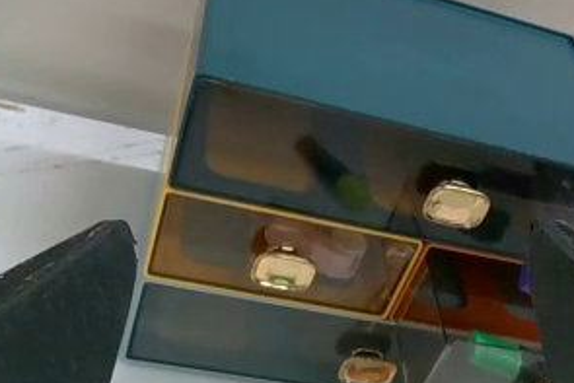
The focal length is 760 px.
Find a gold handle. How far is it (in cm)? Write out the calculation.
Location: (364, 370)
Edge pixels: (341, 365), (395, 372)
Span in the image = √((395 − 341)² + (372 − 365)²) = 54 px
Physical span ≈ 3.8 cm
Depth = focal length × physical span / span in the image = 760 × 3.8 / 54 = 53.5 cm
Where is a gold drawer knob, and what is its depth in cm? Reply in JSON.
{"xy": [279, 269], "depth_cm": 46.4}
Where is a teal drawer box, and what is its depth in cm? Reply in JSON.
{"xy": [360, 102], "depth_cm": 43.5}
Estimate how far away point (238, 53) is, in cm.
43.4
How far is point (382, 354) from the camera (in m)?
0.529
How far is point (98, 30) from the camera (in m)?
0.717
